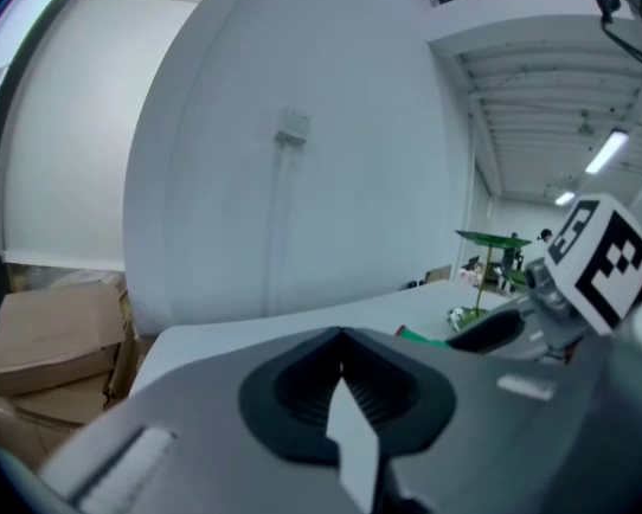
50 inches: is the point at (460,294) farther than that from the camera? Nope.
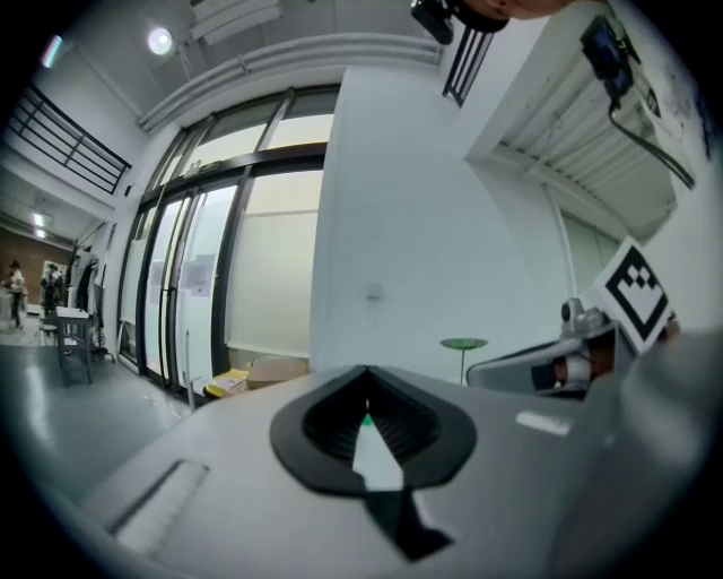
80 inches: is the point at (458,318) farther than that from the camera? Nope.
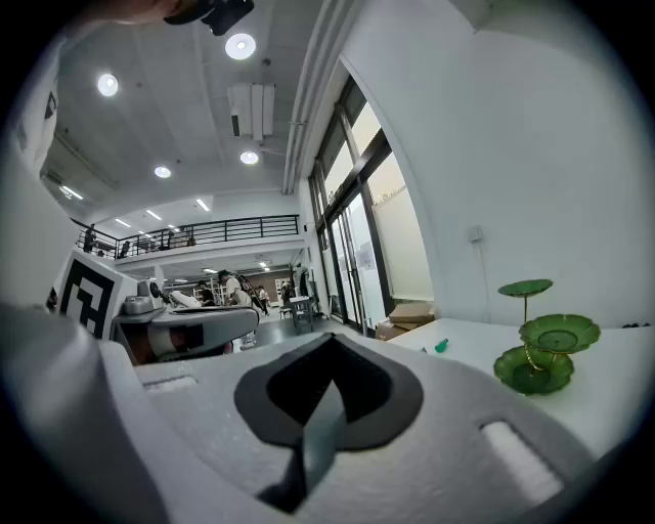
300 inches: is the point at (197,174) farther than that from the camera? Nope.
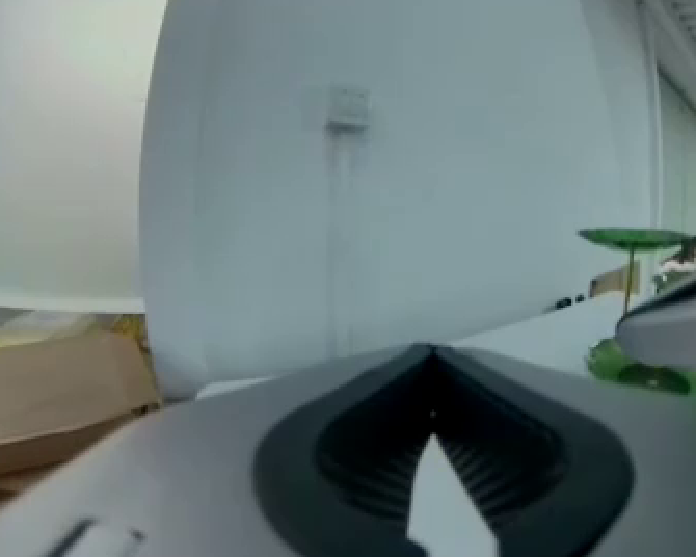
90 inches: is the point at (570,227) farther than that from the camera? Nope.
